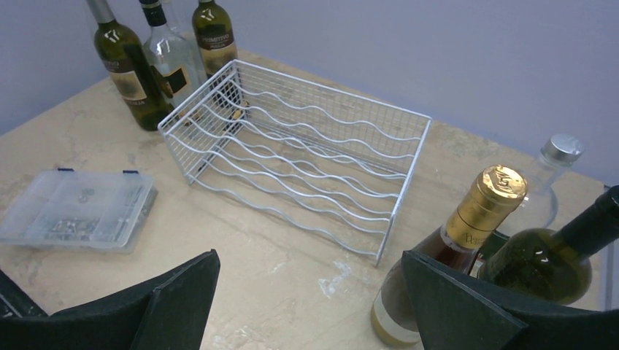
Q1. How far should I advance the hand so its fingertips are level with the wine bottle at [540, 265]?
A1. 6.9 cm

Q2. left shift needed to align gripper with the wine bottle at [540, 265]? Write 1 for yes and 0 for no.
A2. 0

